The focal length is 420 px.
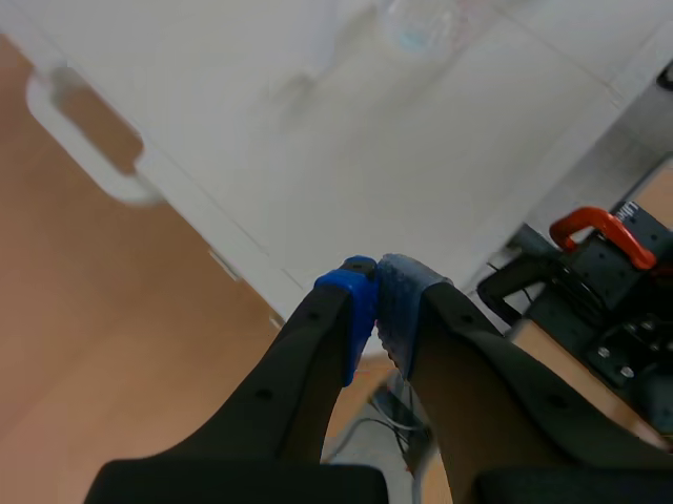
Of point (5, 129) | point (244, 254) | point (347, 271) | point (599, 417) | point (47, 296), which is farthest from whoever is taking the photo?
point (5, 129)

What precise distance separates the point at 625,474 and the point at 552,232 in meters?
0.571

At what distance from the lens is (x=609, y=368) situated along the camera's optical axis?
439 millimetres

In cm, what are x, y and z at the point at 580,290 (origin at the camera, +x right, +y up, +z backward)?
(26.2, -3.3, -44.7)

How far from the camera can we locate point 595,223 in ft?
1.563

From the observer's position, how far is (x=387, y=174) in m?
0.277

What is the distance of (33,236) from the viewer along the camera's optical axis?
501 millimetres

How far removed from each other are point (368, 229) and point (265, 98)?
121 mm

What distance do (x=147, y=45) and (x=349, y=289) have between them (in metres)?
0.293

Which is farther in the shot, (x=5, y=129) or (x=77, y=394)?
(x=5, y=129)

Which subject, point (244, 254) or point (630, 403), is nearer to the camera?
point (244, 254)

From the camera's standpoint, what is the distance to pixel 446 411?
0.094m

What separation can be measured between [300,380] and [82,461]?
50.9 centimetres

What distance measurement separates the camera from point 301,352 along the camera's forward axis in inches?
3.18

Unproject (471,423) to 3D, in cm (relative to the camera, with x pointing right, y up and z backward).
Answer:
(2.6, -3.3, -8.2)

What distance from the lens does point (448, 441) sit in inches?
3.66

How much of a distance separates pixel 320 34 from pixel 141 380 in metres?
0.402

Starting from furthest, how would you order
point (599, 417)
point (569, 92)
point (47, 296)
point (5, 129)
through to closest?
point (5, 129) > point (47, 296) > point (569, 92) > point (599, 417)

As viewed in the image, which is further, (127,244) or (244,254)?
(127,244)

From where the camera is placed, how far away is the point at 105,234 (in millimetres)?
497

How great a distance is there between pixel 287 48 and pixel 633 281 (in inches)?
17.67

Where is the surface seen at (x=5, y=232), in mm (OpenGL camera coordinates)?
(-412, 34, -504)

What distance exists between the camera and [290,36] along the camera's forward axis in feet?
0.992
